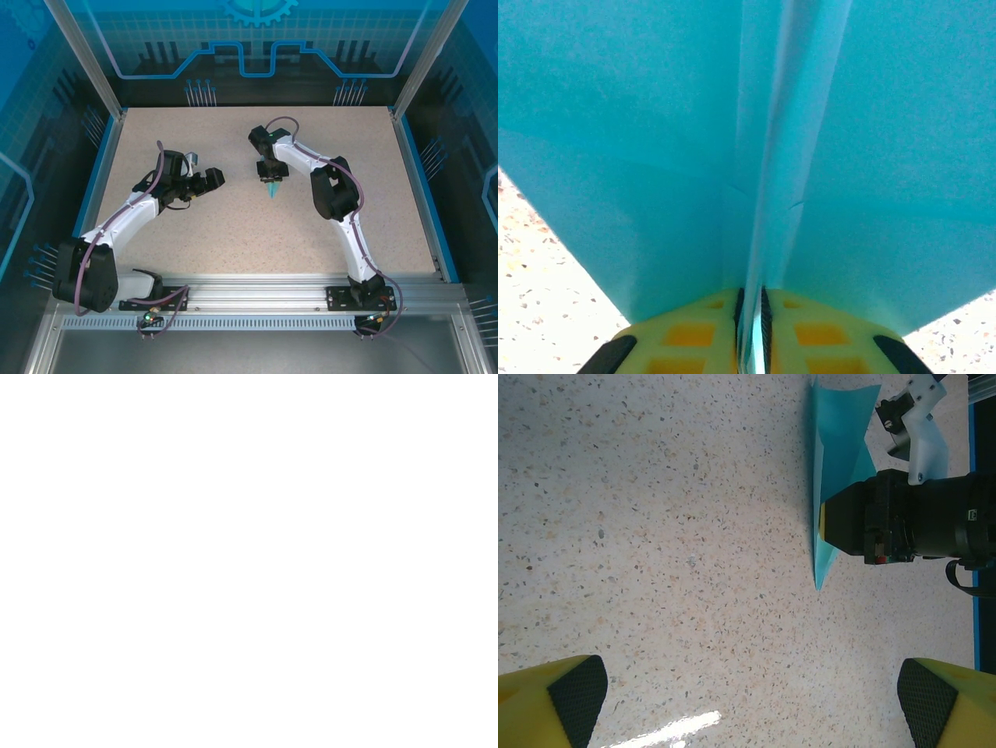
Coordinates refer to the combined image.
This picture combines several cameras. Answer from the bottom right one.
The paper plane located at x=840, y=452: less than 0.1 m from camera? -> No.
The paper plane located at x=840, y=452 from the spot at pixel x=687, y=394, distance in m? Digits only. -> 0.160
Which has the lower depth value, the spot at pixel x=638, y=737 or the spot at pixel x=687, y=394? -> spot at pixel x=638, y=737
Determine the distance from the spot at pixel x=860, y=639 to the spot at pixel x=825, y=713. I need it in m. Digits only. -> 0.094
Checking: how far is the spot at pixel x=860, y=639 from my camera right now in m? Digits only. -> 0.357
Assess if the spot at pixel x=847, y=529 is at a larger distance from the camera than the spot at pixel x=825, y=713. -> No.
